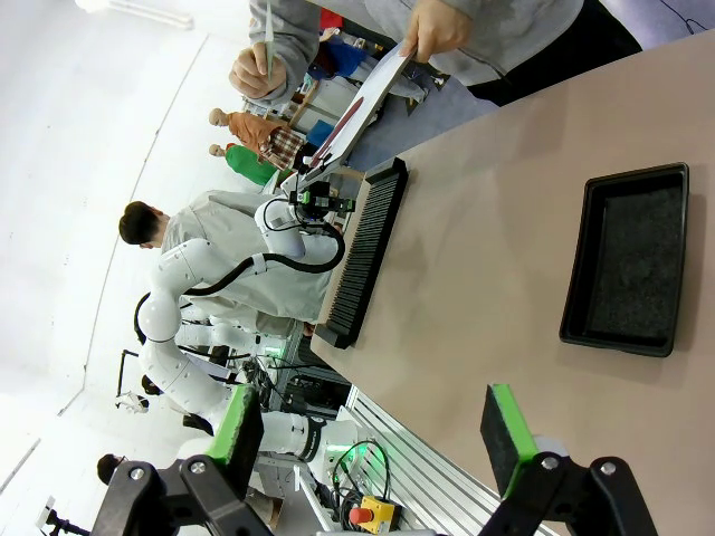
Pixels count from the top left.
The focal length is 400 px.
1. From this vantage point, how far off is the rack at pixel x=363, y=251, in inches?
39.6 inches
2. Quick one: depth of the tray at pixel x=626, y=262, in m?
0.351 metres
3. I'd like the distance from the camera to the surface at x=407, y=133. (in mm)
3407 millimetres
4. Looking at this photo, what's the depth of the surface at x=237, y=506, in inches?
3.2 inches
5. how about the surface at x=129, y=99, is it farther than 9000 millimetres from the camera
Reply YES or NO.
NO
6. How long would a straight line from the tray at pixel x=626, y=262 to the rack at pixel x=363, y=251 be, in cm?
70.7 centimetres
